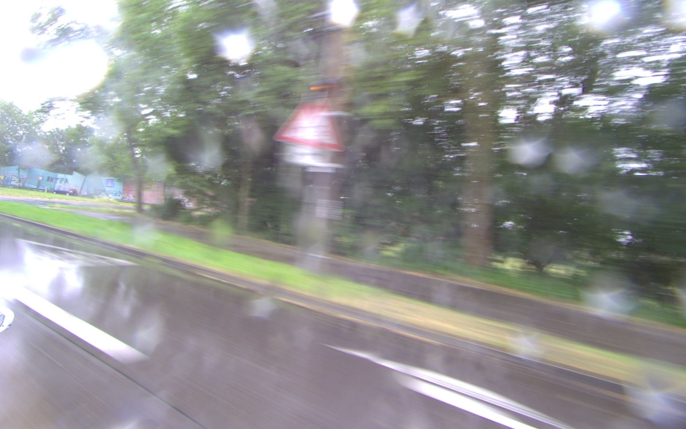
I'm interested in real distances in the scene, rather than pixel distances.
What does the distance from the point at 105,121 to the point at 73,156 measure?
6081 centimetres

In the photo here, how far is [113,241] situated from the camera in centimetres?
1074

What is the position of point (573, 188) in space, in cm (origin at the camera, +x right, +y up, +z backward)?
(628, 93, -968)

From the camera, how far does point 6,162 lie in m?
71.9

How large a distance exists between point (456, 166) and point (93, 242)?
620 inches

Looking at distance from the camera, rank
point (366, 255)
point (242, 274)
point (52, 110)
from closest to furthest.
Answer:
point (242, 274) → point (366, 255) → point (52, 110)

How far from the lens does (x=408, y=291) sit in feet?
29.0

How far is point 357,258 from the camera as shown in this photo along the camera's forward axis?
1386cm

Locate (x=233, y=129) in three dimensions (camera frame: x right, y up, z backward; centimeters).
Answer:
(-789, 647, -2508)

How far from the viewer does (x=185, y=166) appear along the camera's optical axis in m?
24.8

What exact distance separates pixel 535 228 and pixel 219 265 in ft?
38.3

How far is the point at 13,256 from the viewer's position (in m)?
7.29

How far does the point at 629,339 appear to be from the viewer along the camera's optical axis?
673 centimetres

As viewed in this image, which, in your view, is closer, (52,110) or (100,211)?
(52,110)

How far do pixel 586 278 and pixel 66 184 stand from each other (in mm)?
87687

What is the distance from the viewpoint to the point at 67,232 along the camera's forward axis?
12.0m

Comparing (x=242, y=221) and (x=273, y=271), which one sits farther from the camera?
(x=242, y=221)

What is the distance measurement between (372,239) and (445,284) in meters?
3.86

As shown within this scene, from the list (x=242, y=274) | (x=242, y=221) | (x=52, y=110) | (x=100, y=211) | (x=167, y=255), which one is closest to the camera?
(x=242, y=274)

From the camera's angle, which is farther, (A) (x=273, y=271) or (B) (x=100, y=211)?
(B) (x=100, y=211)

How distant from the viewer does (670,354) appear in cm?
594

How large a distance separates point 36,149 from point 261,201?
8136 cm

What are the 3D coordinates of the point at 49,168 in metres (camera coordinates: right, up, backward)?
(-61.17, 11.08, -73.19)
